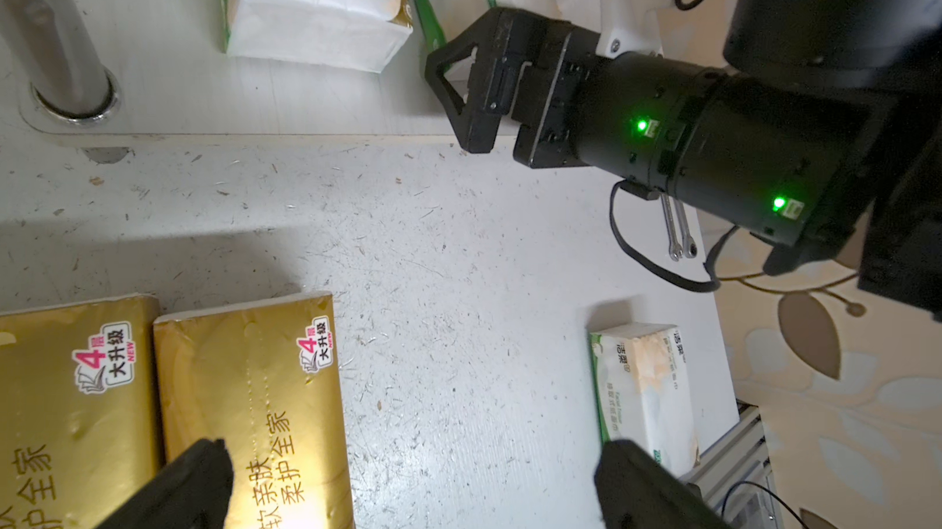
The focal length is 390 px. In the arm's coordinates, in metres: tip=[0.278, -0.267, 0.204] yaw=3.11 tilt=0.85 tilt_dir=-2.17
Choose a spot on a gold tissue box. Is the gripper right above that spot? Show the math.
Gold tissue box: at (248, 366)
Spot straight below the gripper: (292, 395)
Error right in the picture ≈ -0.021 m
Error up in the picture ≈ 0.013 m
Picture right, in the arm's axes = (cos(yaw), sin(yaw)) = (cos(3.11), sin(3.11)) = (-1.000, 0.032)
Picture up, in the arm's axes = (-sin(yaw), cos(yaw)) = (-0.032, -1.000)
Move = error right × picture right + error up × picture up = -0.021 × (-1.000, 0.032) + 0.013 × (-0.032, -1.000) = (0.021, -0.014) m
Target = tip + move = (0.278, -0.267) + (0.021, -0.014) = (0.299, -0.281) m
Length of the move = √(0.021² + (-0.014)²) = 0.025 m
Lined up (within 0.02 m)? 0.025 ≥ 0.02, so no
